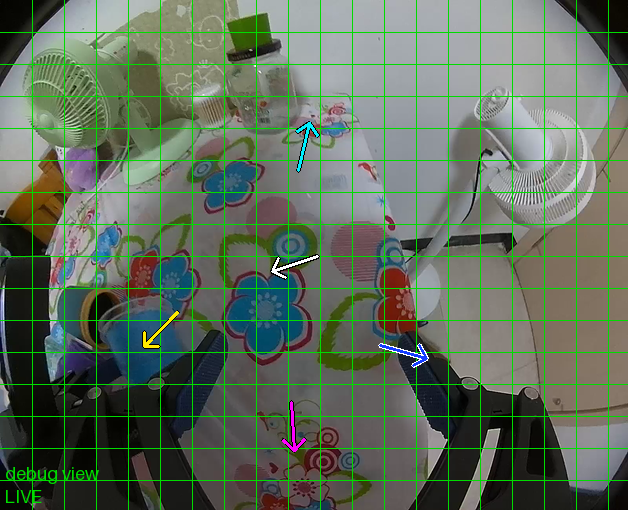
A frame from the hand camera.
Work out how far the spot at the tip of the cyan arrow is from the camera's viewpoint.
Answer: about 323 mm
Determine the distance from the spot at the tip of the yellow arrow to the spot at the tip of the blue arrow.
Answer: about 184 mm
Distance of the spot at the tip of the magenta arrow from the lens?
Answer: about 152 mm
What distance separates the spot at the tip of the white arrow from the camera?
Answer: about 221 mm
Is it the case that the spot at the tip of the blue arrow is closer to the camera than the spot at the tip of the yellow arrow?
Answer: yes
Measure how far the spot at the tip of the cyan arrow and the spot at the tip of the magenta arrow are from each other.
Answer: about 406 mm
